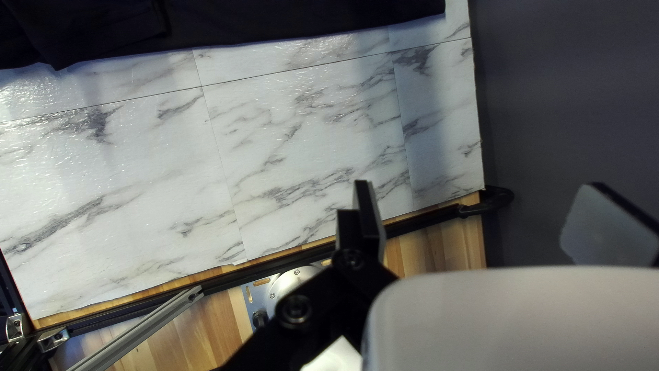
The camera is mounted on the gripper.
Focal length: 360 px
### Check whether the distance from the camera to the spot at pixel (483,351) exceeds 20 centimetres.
no

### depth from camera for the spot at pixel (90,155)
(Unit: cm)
49.3

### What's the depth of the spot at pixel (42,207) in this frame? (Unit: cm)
48.7

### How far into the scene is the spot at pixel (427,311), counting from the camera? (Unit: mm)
72

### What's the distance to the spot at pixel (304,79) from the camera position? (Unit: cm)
55.7

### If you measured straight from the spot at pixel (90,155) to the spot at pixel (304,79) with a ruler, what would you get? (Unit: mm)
321

